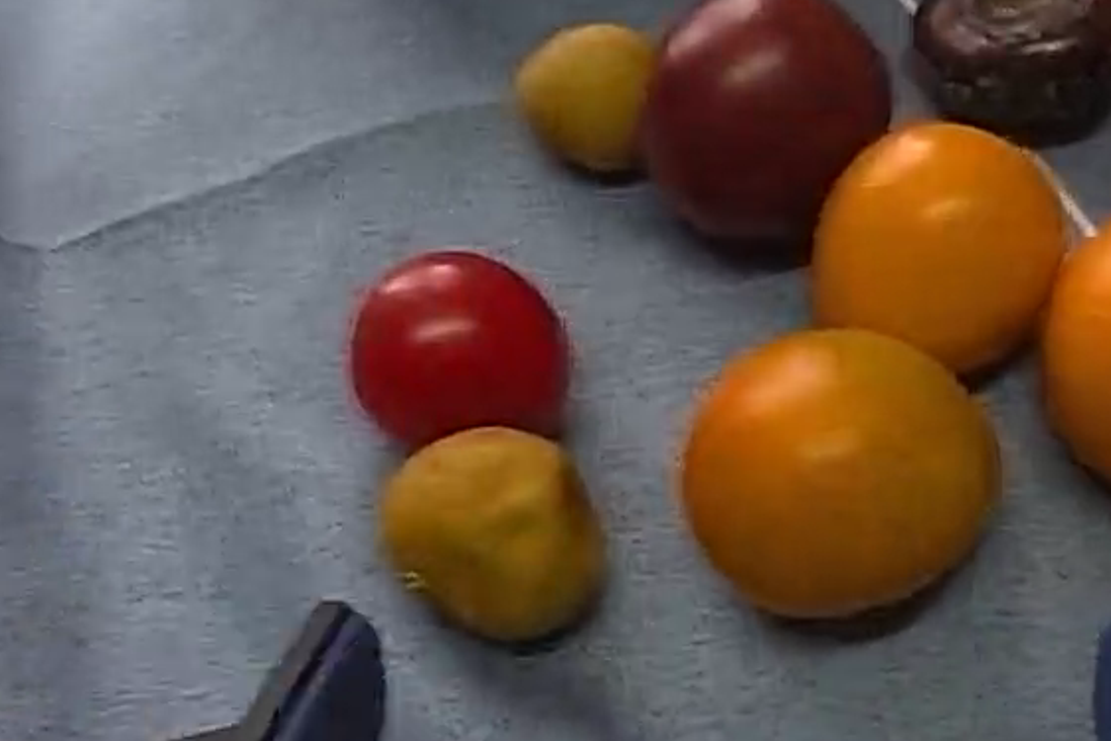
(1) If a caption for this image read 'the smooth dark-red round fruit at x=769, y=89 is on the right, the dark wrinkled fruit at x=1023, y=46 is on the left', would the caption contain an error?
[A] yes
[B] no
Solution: A
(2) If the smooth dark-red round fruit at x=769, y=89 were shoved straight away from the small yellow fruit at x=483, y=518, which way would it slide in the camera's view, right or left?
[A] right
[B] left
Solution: A
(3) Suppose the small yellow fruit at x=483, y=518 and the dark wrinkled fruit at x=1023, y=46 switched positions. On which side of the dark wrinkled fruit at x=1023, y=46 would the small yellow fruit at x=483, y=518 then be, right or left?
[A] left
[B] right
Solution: B
